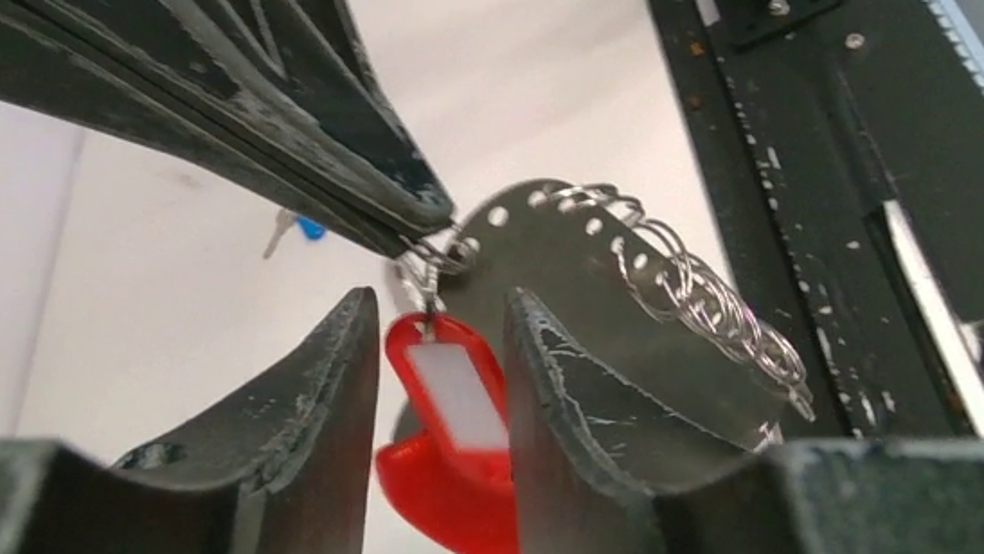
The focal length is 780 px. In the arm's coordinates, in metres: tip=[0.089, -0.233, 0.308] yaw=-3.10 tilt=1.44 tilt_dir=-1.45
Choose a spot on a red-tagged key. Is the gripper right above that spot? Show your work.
Red-tagged key: pixel (441, 472)
Spot straight below the gripper: (440, 305)
Gap right in the image: about -0.020 m
Gap up in the image: about -0.023 m
Image right, in the arm's axes = (cos(yaw), sin(yaw)) = (cos(-3.10), sin(-3.10)) = (-0.999, -0.042)
Image up, in the arm's axes = (-sin(yaw), cos(yaw)) = (0.042, -0.999)
Move = gap right * image right + gap up * image up = -0.020 * (-0.999, -0.042) + (-0.023) * (0.042, -0.999) = (0.019, 0.024) m
Target = tip + move = (0.089, -0.233) + (0.019, 0.024) = (0.108, -0.209) m
Length of the move = sqrt(0.019^2 + 0.024^2) = 0.031 m
Lined up (within 0.02 m)? 0.031 >= 0.02, so no
